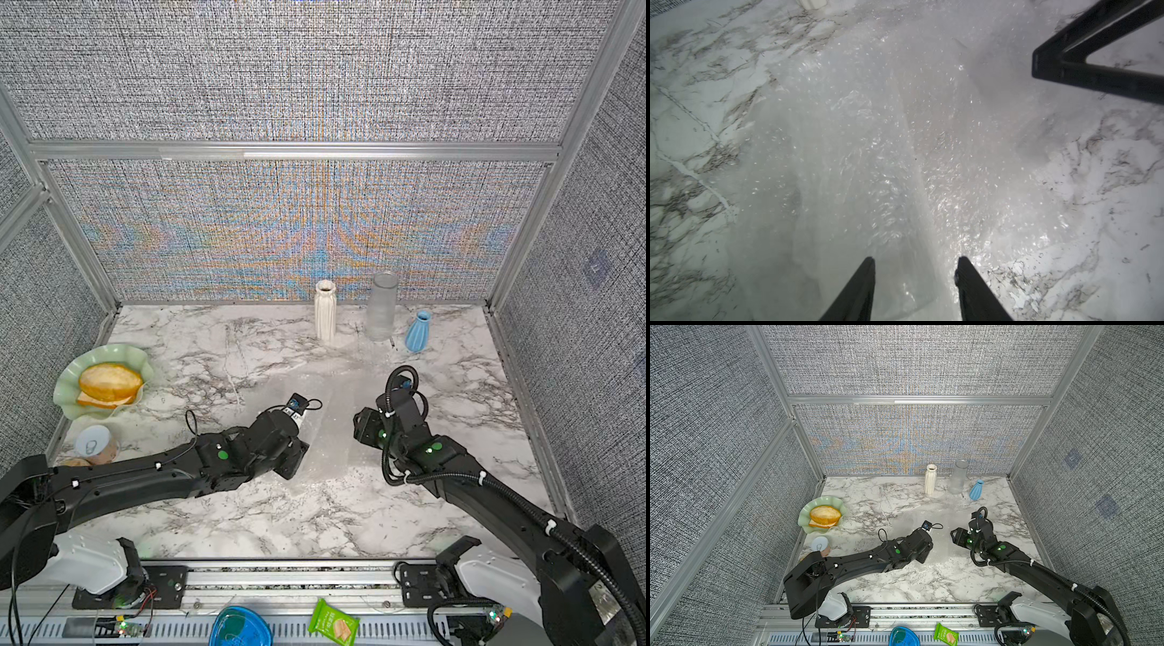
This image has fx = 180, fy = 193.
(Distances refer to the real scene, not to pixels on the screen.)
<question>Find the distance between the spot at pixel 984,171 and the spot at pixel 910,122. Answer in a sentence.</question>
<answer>Measured point to point, the spot at pixel 984,171 and the spot at pixel 910,122 are 0.103 meters apart.</answer>
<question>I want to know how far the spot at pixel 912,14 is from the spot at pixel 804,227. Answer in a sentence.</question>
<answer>The distance of the spot at pixel 912,14 from the spot at pixel 804,227 is about 0.312 meters.</answer>
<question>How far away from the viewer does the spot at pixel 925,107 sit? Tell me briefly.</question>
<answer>The spot at pixel 925,107 sits 0.231 meters from the camera.</answer>
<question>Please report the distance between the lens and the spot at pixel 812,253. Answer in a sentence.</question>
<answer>The range from the camera to the spot at pixel 812,253 is 0.188 meters.</answer>
